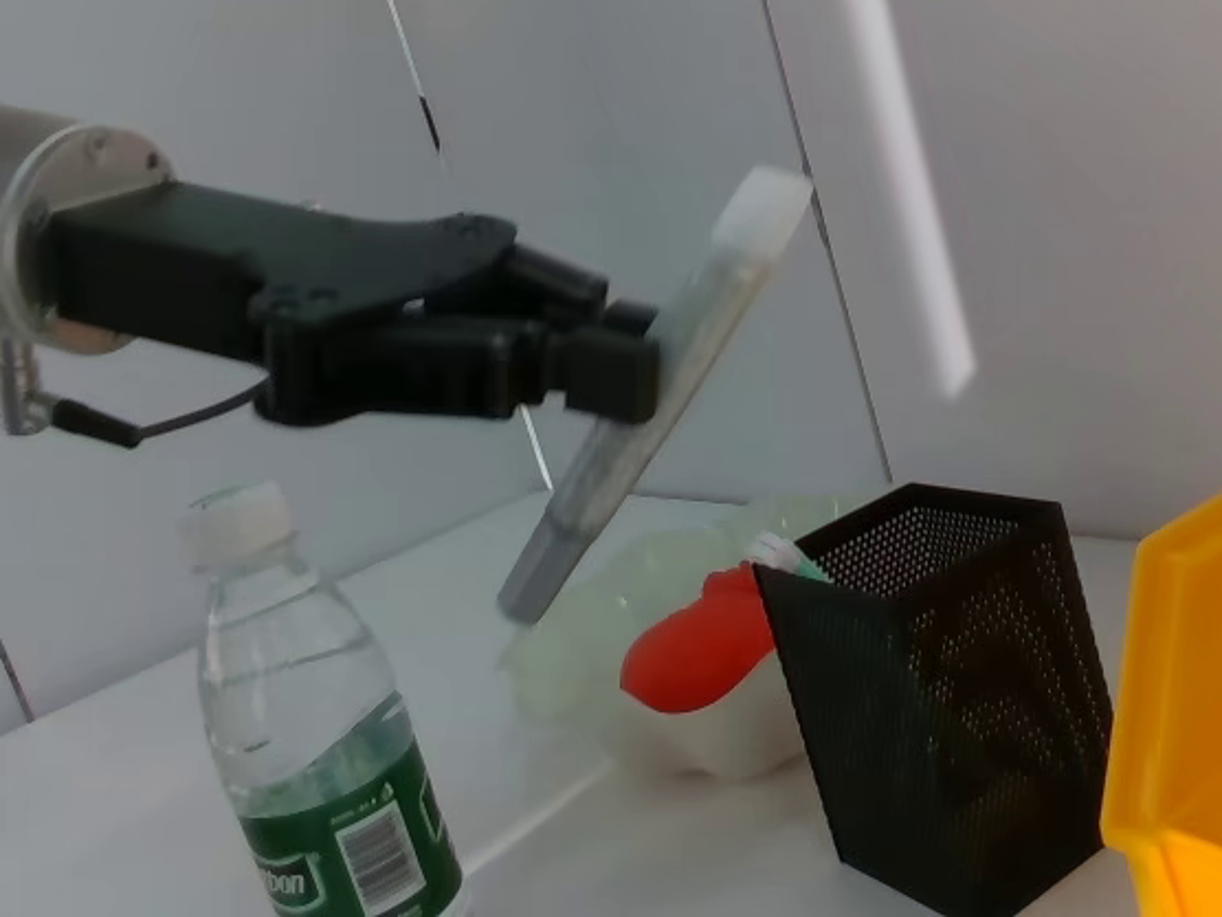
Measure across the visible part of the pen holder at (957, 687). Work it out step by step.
Physical size ≈ 9.8 cm
Opposite edges: (805, 743), (1099, 661)
Size in the image = √((1099 - 805)² + (743 - 661)²) = 305 px
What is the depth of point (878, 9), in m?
0.652
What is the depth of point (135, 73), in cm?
90.8
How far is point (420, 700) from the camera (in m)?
0.708
